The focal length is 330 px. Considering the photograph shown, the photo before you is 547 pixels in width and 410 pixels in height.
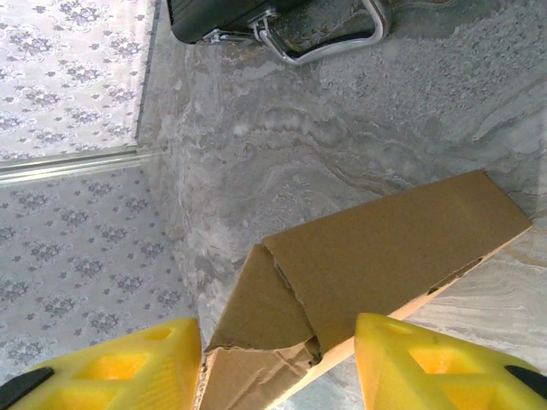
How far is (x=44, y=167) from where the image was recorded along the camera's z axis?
28.02 inches

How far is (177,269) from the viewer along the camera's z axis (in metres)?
0.758

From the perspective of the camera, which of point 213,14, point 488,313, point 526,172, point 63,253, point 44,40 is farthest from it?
point 63,253

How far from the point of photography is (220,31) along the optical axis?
0.886 feet

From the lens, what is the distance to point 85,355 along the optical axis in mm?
70

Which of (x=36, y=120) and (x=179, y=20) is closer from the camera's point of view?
(x=179, y=20)

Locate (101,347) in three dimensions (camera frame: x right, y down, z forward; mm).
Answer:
(-38, 31, 73)

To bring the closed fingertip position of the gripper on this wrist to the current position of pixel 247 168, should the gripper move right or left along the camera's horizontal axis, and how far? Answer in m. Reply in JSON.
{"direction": "left", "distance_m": 0.032}

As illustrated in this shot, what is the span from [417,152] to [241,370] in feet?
0.549

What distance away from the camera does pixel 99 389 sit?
0.194 feet

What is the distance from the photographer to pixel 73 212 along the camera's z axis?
2.352ft

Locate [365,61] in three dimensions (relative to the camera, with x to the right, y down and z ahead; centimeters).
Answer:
(6.0, -9.5, 21.9)

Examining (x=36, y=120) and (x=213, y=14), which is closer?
(x=213, y=14)

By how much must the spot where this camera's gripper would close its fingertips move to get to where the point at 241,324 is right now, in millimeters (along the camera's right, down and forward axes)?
(-10, -2, 0)

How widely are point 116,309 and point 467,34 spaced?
0.720 meters

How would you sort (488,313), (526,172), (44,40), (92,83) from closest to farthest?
1. (526,172)
2. (488,313)
3. (44,40)
4. (92,83)

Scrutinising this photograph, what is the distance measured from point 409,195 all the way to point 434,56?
0.092m

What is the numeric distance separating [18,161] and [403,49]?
78.0 cm

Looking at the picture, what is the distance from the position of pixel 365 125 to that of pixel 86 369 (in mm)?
213

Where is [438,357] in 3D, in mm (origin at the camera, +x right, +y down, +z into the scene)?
(36, 33, 72)

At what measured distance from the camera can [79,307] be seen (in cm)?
64.6

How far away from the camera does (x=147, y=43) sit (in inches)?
21.88

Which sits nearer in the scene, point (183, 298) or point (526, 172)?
point (526, 172)

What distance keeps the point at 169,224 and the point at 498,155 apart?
0.623 m

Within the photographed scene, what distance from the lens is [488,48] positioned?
0.527 ft

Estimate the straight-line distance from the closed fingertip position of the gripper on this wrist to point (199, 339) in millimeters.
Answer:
23

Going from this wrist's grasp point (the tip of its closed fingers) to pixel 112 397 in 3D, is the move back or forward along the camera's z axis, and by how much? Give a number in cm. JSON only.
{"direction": "back", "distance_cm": 3.5}
